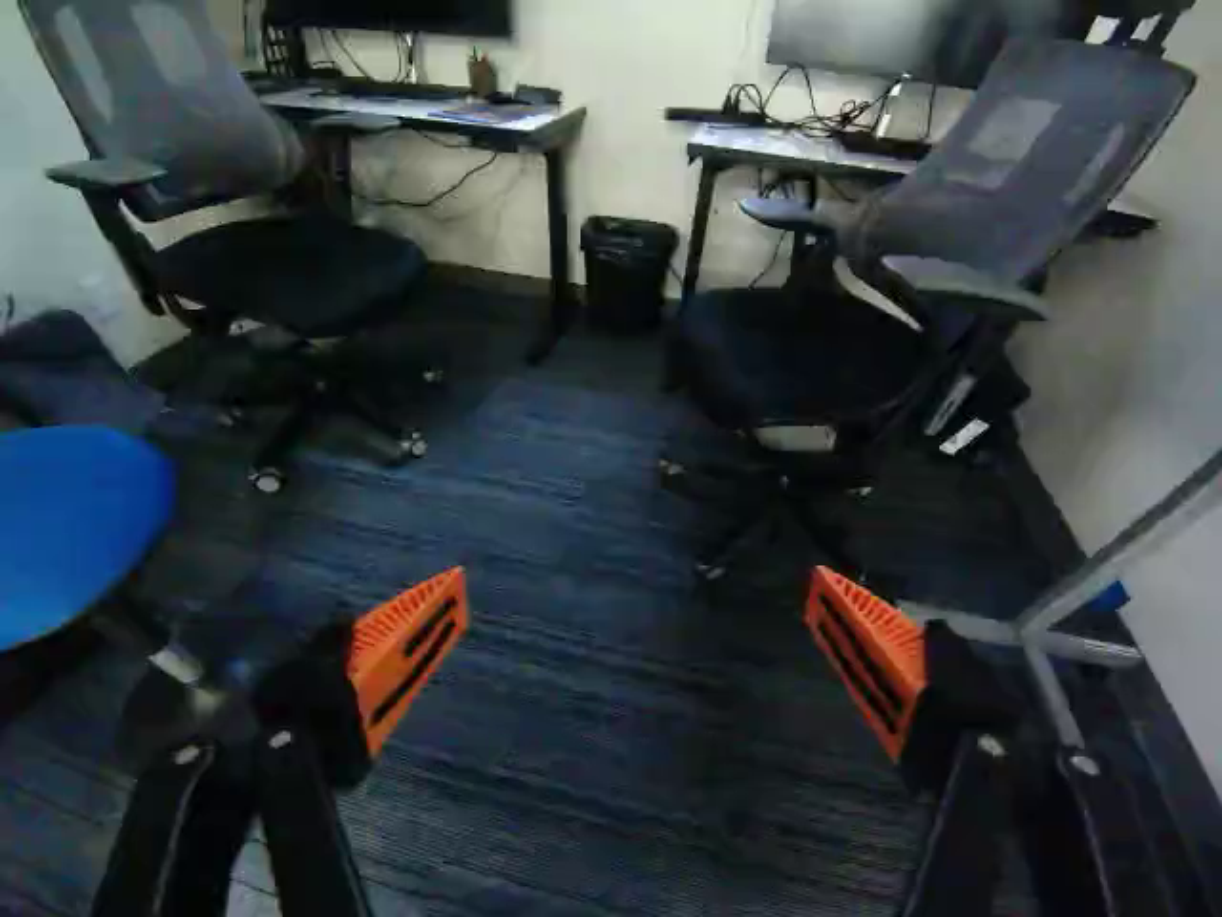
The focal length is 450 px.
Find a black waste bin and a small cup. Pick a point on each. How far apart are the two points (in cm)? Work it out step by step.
Black waste bin: pixel (627, 279), depth: about 181.5 cm
Small cup: pixel (482, 75), depth: about 157.6 cm
Gap across the image: about 80.6 cm
Depth gap = 181.5 - 157.6 = 23.9 cm
Distance = sqrt(gap across the image^2 + depth gap^2) = sqrt(80.6^2 + 23.9^2) = 84.1 cm
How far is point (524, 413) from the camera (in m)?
1.549
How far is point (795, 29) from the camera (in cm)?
128.2
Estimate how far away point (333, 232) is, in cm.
117.0
